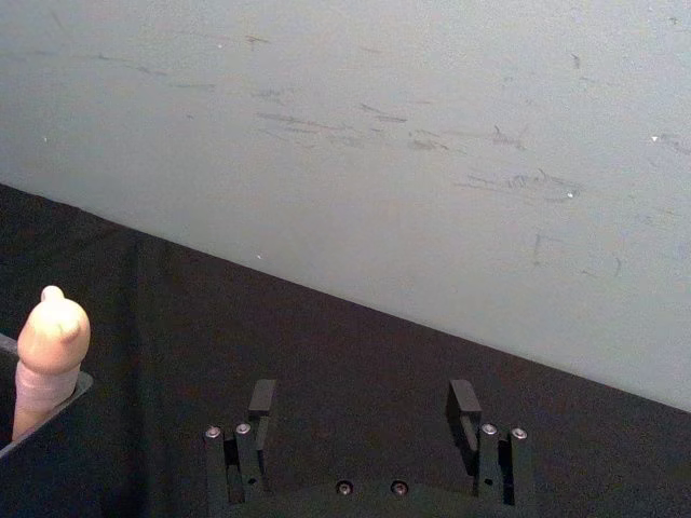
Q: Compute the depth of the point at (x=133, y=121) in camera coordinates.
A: Around 43.3 cm.
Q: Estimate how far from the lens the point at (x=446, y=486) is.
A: About 27.0 cm from the camera.
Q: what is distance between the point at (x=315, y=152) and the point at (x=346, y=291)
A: Around 14.0 cm, point to point.
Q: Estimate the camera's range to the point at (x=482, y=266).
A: 36.7 cm.
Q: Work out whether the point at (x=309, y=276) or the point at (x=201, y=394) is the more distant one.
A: Looks like the point at (x=309, y=276).
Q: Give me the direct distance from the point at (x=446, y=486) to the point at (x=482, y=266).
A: roughly 17.8 cm
